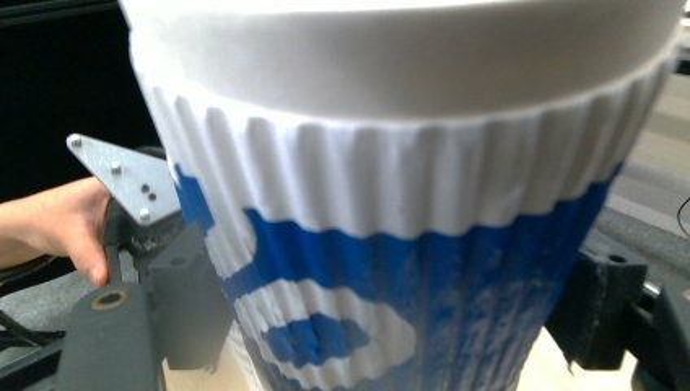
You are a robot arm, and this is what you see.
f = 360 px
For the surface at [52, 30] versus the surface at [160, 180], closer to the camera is the surface at [160, 180].
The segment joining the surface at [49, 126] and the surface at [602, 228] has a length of 202.4cm.
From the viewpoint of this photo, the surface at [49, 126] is 98.3cm away.
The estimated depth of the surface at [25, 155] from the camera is 99.7cm.
